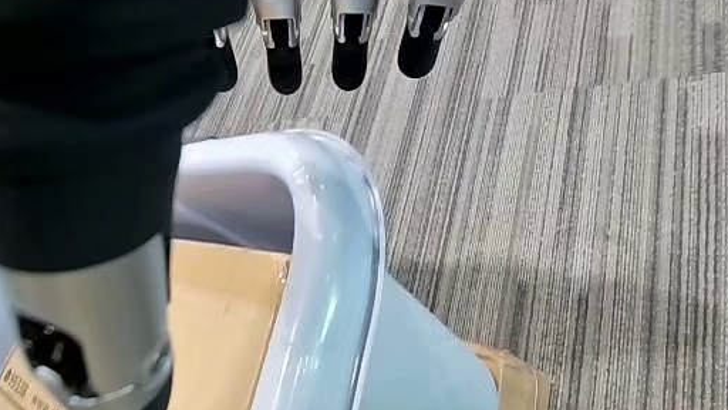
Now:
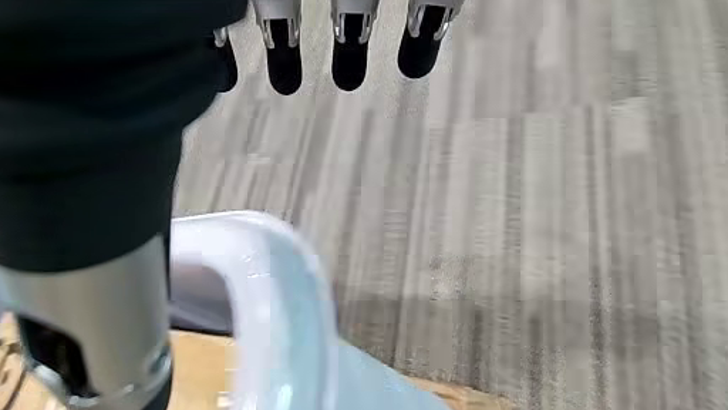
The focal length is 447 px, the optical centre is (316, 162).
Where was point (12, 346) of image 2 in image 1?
hidden
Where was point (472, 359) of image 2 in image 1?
[512, 332]
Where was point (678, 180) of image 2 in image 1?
out of view
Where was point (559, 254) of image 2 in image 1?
[615, 233]
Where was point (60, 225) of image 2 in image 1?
on the gripper
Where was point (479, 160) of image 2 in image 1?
[536, 133]
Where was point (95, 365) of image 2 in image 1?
on the gripper
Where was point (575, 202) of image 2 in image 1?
[638, 181]
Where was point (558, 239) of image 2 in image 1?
[615, 219]
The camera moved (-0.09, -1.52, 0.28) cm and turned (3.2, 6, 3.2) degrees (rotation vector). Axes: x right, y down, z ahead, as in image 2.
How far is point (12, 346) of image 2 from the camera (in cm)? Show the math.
Match in image 1: hidden, so can't triangulate
Estimated depth: about 24.5 cm
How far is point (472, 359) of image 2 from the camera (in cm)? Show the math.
Match in image 1: (512, 332)
Lens distortion: small
With the camera's turn undone = (512, 332) rotated by (-3.2, -6, -3.2) degrees = (472, 344)
Shift in y = 344 - 359 = -15 px
Pixels from centre = 344 - 162 = 182 px
Depth = (focal length * move down - pixels from centre * move ahead) / shift = (447 * (-1.52) - 182 * 0.28) / (-15) = (-679.44 - 50.96) / (-15) = -730.4 / (-15) = 48.7 cm
